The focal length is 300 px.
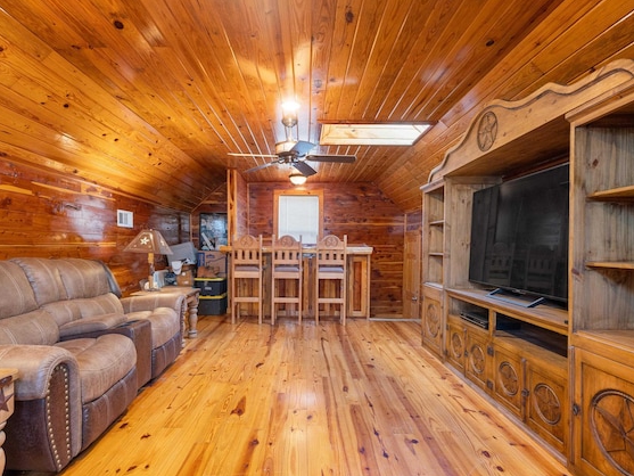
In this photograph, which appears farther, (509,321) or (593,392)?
(509,321)

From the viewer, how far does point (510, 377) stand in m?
2.10

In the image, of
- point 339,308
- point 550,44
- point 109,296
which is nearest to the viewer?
point 550,44

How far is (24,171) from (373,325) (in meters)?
4.32

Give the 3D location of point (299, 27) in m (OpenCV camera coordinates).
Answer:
(-0.10, -1.23, 1.78)

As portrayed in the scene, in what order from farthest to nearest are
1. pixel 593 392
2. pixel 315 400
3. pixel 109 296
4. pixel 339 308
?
1. pixel 339 308
2. pixel 109 296
3. pixel 315 400
4. pixel 593 392

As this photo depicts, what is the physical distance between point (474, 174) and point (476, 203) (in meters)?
0.28

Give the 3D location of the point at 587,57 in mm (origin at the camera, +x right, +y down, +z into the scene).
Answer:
(1531, -1025, 1801)

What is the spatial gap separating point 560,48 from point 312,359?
3.04 meters

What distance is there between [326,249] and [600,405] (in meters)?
3.32

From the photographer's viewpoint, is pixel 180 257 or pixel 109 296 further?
pixel 180 257

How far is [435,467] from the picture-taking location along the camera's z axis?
1.62 m

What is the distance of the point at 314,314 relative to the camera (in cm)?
486

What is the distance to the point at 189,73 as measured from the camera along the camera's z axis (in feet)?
7.31

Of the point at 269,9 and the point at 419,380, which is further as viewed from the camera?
the point at 419,380

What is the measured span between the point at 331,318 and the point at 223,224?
3.01 m

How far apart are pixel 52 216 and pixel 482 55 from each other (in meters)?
3.77

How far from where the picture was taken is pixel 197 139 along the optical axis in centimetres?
363

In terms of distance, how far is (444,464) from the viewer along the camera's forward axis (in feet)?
5.42

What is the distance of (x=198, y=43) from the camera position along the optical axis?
1.89 meters

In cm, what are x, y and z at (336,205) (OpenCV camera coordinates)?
(39, -69, 647)

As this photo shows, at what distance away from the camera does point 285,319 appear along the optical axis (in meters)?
4.72

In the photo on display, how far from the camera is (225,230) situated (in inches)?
245
